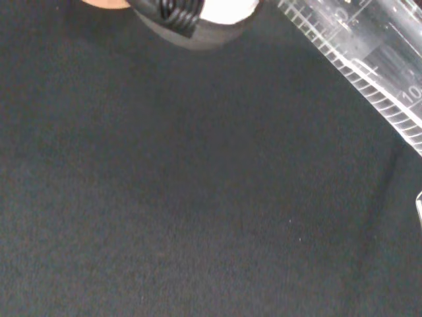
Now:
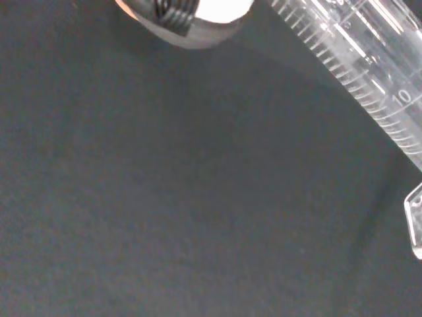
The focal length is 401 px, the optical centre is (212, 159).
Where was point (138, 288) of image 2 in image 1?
[117, 298]
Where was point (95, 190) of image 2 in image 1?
[60, 192]
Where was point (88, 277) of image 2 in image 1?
[61, 289]
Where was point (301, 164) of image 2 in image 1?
[289, 141]
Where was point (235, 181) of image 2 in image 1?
[215, 168]
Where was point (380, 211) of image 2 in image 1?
[390, 186]
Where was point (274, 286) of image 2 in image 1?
[273, 286]
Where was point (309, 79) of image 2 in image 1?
[288, 44]
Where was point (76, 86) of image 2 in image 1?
[31, 81]
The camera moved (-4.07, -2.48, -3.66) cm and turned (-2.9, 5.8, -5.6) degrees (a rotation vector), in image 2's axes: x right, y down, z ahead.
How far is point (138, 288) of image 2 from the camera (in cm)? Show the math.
Same point in image 1: (117, 298)
Lens distortion: small
With the camera's turn undone = (117, 298) rotated by (2.9, -5.8, 5.6) degrees = (62, 268)
Parallax in x = 62 - 138 = -76 px
Pixels from centre = 62 - 212 = -150 px
Depth = (focal length * move right - pixels from centre * move ahead) / parallax = (401 * (-4.07) - (-150) * (-3.66)) / (-76) = (-1632.07 - 549) / (-76) = -2181.07 / (-76) = 28.7 cm
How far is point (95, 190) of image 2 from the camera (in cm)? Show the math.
Same point in image 1: (60, 192)
Lens distortion: small
With the camera's turn undone = (60, 192) rotated by (2.9, -5.8, 5.6) degrees = (10, 155)
Parallax in x = 10 - 95 = -85 px
Pixels from centre = 10 - 212 = -202 px
Depth = (focal length * move right - pixels from centre * move ahead) / parallax = (401 * (-4.07) - (-202) * (-3.66)) / (-85) = (-1632.07 - 739.32) / (-85) = -2371.39 / (-85) = 27.9 cm
